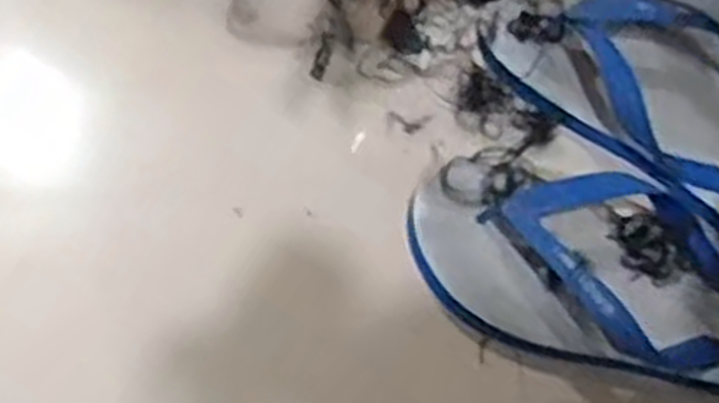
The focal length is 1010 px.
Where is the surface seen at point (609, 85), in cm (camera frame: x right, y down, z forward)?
(15.1, -7.0, 66.3)

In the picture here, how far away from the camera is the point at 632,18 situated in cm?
69.7

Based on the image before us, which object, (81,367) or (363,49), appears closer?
(81,367)

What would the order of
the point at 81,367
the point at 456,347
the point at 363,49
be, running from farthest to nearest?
the point at 363,49 > the point at 456,347 > the point at 81,367

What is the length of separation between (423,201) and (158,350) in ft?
0.60

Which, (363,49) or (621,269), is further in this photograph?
(363,49)

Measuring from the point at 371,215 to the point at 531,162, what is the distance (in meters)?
0.12

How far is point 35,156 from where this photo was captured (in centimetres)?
59.6

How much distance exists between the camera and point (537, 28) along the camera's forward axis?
708mm

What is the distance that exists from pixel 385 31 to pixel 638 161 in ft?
0.60

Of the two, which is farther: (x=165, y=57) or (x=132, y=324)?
(x=165, y=57)

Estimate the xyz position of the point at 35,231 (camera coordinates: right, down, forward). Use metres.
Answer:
(-0.191, 0.017, 0.577)

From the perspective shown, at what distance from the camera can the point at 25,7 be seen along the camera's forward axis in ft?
2.11

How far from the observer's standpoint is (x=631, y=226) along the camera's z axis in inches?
25.28

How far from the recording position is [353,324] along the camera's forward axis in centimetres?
60.1

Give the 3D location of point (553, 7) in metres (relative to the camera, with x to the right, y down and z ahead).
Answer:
(0.125, -0.127, 0.711)

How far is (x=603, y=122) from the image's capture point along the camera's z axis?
0.69 metres

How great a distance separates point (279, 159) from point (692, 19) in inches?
10.85

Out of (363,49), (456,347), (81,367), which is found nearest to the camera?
(81,367)

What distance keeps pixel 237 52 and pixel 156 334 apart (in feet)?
0.68

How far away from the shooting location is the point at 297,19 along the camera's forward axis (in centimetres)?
69.0

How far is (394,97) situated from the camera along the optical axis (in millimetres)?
687

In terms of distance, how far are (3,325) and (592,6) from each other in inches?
17.03
